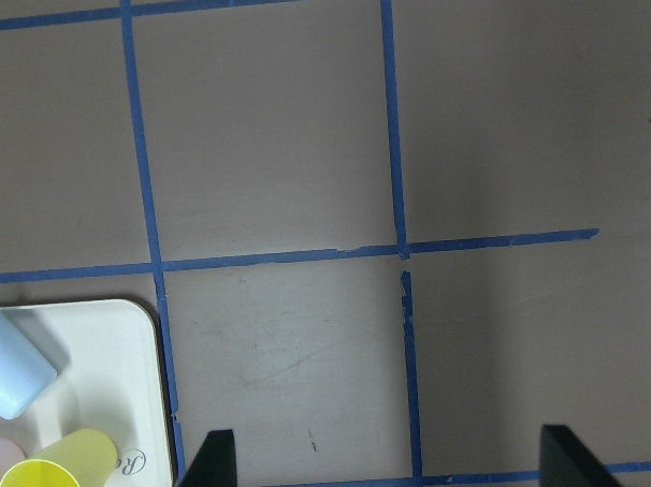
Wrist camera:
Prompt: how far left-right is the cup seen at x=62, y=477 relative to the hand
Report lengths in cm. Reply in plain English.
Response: It's 28.5 cm to the left.

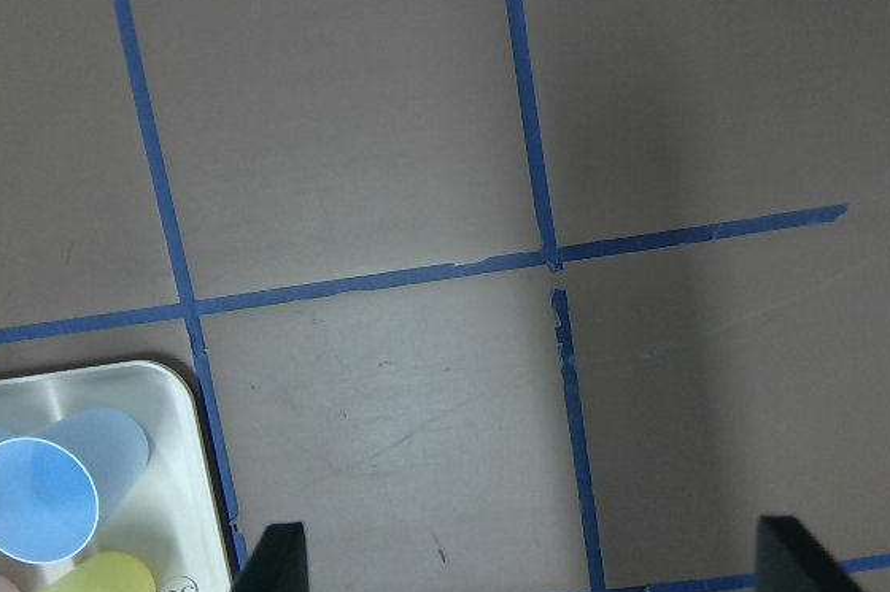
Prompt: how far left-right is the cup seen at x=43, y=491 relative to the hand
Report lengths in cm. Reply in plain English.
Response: It's 28.8 cm to the left.

